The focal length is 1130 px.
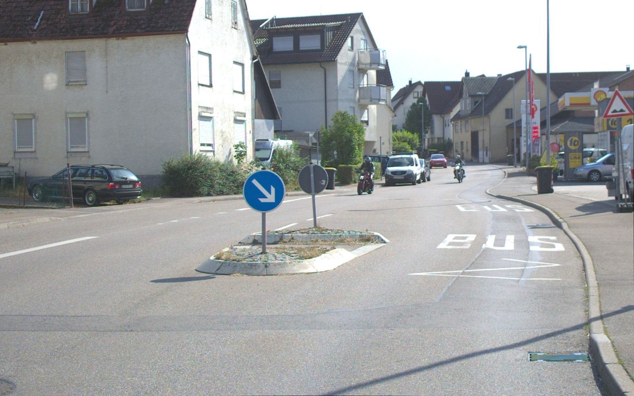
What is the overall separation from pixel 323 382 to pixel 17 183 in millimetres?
41751

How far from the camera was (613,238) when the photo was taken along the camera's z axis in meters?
22.1

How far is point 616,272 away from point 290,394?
9.15 m

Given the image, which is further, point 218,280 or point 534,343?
point 218,280

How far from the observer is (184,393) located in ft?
25.6

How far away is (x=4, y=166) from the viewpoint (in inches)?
1804

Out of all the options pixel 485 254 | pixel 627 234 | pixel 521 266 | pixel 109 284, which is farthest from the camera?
pixel 627 234

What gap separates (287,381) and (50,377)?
178 cm

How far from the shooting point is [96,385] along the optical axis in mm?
7948

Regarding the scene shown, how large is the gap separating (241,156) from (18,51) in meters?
10.9

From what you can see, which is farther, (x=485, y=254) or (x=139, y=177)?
(x=139, y=177)

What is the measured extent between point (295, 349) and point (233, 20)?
42681 mm

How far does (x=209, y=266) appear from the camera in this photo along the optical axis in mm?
16821

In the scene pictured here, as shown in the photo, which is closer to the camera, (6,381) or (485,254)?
(6,381)

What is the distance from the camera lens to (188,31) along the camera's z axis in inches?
1810

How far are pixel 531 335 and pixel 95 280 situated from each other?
660 centimetres

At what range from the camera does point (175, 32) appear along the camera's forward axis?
46.1m

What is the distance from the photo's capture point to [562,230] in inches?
1004

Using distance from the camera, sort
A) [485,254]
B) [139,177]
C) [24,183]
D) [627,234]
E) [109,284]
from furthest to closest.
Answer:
[24,183]
[139,177]
[627,234]
[485,254]
[109,284]

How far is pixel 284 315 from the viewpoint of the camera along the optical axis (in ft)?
38.4

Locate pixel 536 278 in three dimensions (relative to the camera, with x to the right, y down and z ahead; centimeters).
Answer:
(300, 113, 1532)

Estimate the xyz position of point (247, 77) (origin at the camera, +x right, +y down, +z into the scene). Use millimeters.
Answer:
(-3174, -5469, 53544)

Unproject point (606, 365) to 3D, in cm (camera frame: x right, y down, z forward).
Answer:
(225, 131, 873)
